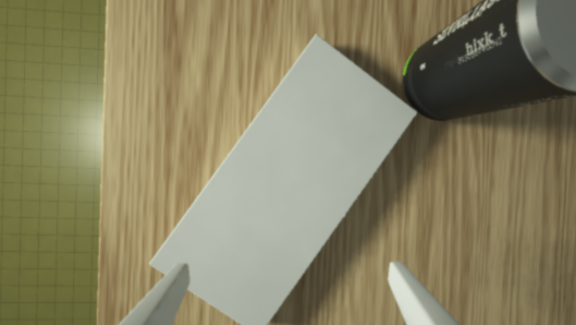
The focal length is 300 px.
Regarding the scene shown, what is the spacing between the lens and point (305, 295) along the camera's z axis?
0.24 metres

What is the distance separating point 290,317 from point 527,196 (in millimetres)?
227

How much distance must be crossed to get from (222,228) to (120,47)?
158mm

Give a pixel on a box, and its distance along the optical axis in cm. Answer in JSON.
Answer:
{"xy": [285, 185], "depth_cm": 21.8}

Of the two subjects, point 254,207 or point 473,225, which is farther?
point 473,225

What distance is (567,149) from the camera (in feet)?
0.82

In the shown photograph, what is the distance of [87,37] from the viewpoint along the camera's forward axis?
1045 mm

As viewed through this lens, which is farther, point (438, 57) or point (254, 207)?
point (254, 207)

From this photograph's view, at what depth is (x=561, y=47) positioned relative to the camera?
0.12 metres

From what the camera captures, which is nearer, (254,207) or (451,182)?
(254,207)

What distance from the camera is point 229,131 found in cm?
23.6

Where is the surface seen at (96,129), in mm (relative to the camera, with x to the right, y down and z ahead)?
(-666, -116, 1055)

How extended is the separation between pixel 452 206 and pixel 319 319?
0.14 m

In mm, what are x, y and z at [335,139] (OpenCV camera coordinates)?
(36, -17, 219)

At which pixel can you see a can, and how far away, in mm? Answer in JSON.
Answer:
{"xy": [534, 43], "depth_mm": 122}

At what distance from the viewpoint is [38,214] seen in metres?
1.05

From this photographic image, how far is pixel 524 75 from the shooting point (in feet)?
0.44

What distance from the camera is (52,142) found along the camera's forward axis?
3.442ft

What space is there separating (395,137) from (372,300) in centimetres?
13.6
